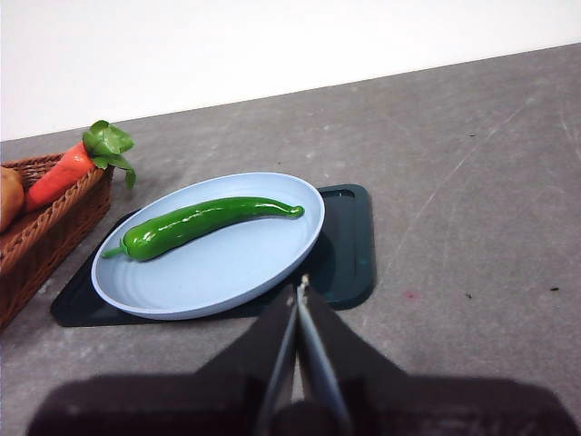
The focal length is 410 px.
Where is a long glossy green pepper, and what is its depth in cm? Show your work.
Location: (204, 221)
Edges: (103, 251), (278, 201)
Size in the image = sqrt((278 - 103)**2 + (251 - 201)**2) = 182 px
True size ~ 15.7 cm
Distance from the camera = focal length * true size / size in the image = 410 * 15.7 / 182 = 35.4 cm
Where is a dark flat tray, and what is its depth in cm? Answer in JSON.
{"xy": [349, 244], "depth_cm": 33.6}
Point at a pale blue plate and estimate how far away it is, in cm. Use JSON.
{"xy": [227, 263], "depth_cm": 34.3}
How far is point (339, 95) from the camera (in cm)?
66.2
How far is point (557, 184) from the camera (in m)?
0.347
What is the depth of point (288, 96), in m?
0.715
